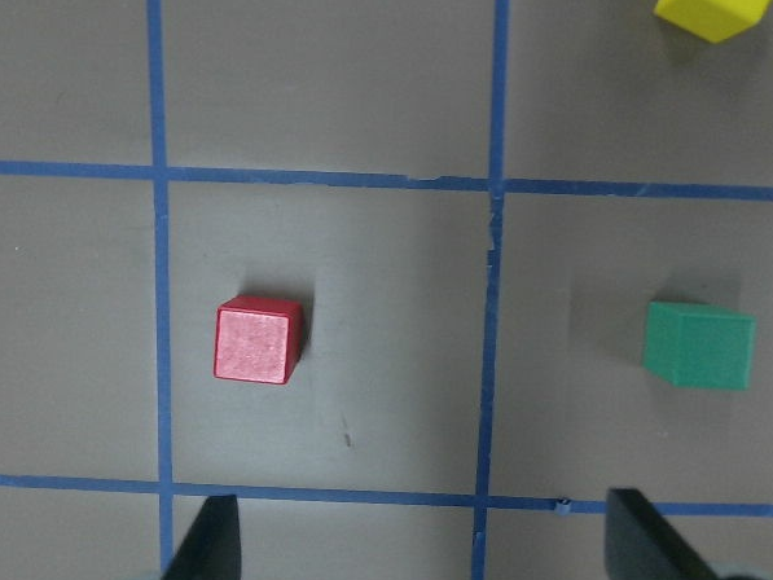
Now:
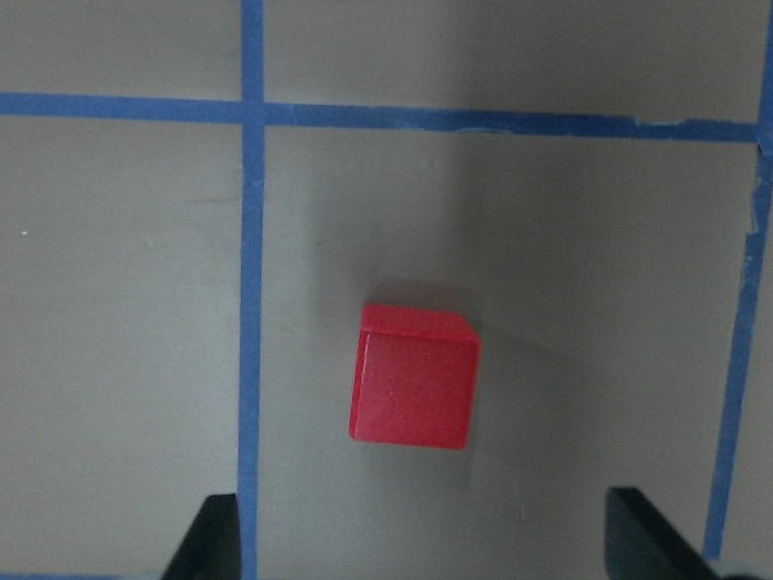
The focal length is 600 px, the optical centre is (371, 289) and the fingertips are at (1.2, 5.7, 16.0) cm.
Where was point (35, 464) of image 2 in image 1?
[24, 402]
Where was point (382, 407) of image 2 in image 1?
[233, 357]
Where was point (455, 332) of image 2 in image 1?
[282, 310]
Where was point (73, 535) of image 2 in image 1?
[50, 449]
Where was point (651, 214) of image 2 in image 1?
[421, 237]
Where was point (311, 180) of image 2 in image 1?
[198, 215]
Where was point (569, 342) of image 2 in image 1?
[369, 319]
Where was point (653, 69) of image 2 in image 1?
[417, 144]
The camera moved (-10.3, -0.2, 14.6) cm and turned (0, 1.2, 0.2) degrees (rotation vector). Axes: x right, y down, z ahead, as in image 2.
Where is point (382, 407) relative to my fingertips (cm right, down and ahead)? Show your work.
Match in image 1: (233, 357)
Lens distortion: small
Corrected for the turn = (233, 357) rotated by (0, -1.2, -0.2) degrees = (220, 358)
Parallax in x = 220 - 382 = -162 px
Pixels from centre = 220 - 371 = -151 px
Depth = (focal length * move right - pixels from centre * move ahead) / parallax = (600 * (-10.3) - (-151) * 14.6) / (-162) = (-6180 - (-2204.6)) / (-162) = -3975.4 / (-162) = 24.5 cm
Right of the camera = (x - centre x) * depth / focal length = (382 - 371) * 24.5 / 600 = 0.4 cm
Down from the camera = (y - centre y) * depth / focal length = (407 - 289) * 24.5 / 600 = 4.8 cm
From the fingertips = (right, down, depth) - fingertips = (0.4, 4.8, 24.5) - (1.2, 5.7, 16.0) = (-0.8, -0.9, 8.5) cm
Is that point where the fingertips would close? no
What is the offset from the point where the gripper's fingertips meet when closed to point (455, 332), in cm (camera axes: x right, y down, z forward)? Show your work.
Match in image 1: (282, 310)
Lens distortion: small
Corrected for the turn = (282, 310) rotated by (0, -1.2, -0.2) degrees = (269, 310)
Parallax in x = 269 - 455 = -186 px
Pixels from centre = 269 - 371 = -102 px
Depth = (focal length * move right - pixels from centre * move ahead) / parallax = (600 * (-10.3) - (-102) * 14.6) / (-186) = (-6180 - (-1489.2)) / (-186) = -4690.8 / (-186) = 25.2 cm
Right of the camera = (x - centre x) * depth / focal length = (455 - 371) * 25.2 / 600 = 3.5 cm
Down from the camera = (y - centre y) * depth / focal length = (332 - 289) * 25.2 / 600 = 1.8 cm
From the fingertips = (right, down, depth) - fingertips = (3.5, 1.8, 25.2) - (1.2, 5.7, 16.0) = (2.3, -3.9, 9.2) cm
Is that point where the fingertips would close? no
